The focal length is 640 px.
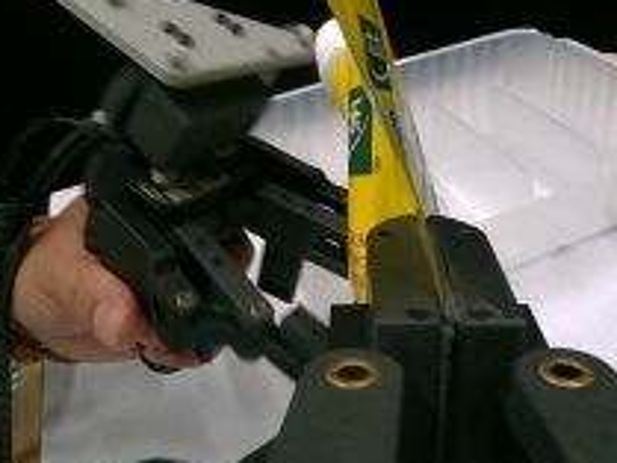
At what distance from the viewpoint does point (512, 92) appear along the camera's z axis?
0.462 m

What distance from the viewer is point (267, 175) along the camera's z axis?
257mm

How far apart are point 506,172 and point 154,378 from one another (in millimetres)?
241

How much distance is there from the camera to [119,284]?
0.736ft

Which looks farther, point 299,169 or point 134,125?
point 299,169

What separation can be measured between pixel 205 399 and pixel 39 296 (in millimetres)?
122

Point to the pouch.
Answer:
(364, 122)

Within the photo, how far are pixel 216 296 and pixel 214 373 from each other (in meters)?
0.163

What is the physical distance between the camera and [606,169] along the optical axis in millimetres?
356

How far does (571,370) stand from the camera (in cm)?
6.9

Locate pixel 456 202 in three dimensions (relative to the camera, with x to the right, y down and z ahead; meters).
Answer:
(0.105, -0.021, 0.446)

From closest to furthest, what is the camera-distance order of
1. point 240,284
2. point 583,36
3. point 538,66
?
1. point 240,284
2. point 538,66
3. point 583,36

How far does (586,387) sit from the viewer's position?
65 millimetres

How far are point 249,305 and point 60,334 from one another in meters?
0.101

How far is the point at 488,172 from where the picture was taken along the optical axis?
0.411 m

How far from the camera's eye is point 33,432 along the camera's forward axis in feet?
1.146

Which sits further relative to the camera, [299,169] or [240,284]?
[299,169]

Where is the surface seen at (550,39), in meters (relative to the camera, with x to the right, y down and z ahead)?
(0.168, -0.133, 0.429)
